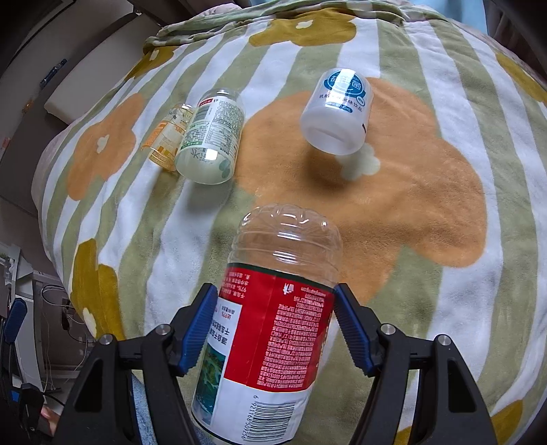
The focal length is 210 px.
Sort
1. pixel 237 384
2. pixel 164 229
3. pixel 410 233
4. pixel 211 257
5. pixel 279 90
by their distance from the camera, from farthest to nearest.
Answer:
1. pixel 279 90
2. pixel 164 229
3. pixel 211 257
4. pixel 410 233
5. pixel 237 384

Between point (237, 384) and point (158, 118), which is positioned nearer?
point (237, 384)

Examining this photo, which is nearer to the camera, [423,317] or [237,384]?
[237,384]

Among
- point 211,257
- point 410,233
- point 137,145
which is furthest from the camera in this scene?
point 137,145

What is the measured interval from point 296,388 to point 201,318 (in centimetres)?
5.5

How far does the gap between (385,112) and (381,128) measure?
3.0 centimetres

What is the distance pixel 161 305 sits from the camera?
197 millimetres

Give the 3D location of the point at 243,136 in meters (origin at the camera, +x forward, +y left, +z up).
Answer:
(0.236, 0.037, 0.118)

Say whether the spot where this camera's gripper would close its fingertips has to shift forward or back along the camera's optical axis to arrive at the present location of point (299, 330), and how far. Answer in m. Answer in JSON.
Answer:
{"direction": "back", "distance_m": 0.045}

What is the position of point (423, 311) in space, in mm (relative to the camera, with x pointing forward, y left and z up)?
(120, -113, -59)

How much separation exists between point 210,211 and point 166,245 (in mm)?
68

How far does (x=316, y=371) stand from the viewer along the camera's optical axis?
91 mm

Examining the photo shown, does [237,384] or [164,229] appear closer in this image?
[237,384]

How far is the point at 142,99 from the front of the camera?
1.205 feet

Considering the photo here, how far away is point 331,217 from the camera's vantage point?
0.561 feet

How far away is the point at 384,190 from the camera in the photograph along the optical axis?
16.2cm

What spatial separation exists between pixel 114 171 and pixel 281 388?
46.9 centimetres

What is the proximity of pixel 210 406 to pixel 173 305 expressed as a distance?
144 millimetres

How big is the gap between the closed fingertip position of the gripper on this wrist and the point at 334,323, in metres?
0.059

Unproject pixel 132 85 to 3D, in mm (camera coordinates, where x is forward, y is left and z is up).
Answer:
(413, 437, 458)

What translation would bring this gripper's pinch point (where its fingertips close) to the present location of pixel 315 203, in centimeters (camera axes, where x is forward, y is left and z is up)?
(5.4, -3.5, 6.3)

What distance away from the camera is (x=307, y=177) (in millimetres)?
195

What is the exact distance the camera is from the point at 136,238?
9.60 inches

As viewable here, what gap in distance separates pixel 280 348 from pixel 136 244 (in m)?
0.250

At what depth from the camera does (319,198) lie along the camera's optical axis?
0.603ft

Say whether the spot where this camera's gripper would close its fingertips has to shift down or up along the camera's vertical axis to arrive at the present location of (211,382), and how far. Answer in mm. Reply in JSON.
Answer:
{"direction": "down", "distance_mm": 32}

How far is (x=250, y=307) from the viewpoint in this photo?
8.5cm
